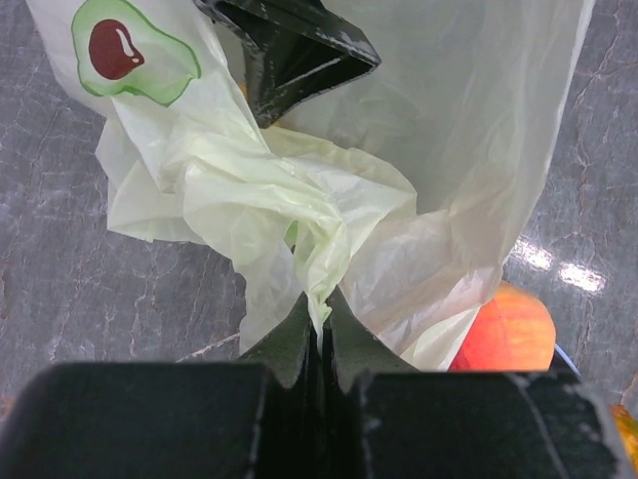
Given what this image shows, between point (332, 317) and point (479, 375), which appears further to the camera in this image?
point (332, 317)

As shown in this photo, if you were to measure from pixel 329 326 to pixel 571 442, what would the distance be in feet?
0.250

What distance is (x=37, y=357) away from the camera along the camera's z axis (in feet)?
1.042

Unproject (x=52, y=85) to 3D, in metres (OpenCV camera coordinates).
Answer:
(-0.216, -0.125, 0.329)

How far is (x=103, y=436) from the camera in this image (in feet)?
0.104

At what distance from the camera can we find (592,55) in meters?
0.303

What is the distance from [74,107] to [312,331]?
1.067ft

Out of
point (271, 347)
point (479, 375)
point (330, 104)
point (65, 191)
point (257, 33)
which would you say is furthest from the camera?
point (65, 191)

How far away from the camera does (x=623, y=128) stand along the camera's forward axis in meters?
0.299

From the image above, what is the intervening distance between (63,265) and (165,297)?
88 mm

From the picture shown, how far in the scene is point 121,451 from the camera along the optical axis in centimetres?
3.1

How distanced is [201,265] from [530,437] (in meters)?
0.302

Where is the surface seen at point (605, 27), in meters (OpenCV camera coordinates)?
(0.221, -0.164, 0.304)

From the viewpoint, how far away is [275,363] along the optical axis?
8.0cm

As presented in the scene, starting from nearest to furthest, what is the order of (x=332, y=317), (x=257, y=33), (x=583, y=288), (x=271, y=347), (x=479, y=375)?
(x=479, y=375), (x=271, y=347), (x=332, y=317), (x=257, y=33), (x=583, y=288)

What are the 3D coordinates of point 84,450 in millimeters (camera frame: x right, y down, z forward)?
(-18, 16, 31)

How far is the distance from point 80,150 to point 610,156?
414 millimetres

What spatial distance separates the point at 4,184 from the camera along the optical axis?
32.7 centimetres

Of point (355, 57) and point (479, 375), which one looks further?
point (355, 57)

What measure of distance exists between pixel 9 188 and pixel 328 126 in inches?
10.39

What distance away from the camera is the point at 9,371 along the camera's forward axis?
318 millimetres

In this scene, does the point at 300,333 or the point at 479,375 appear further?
the point at 300,333

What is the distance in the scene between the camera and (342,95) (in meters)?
0.272
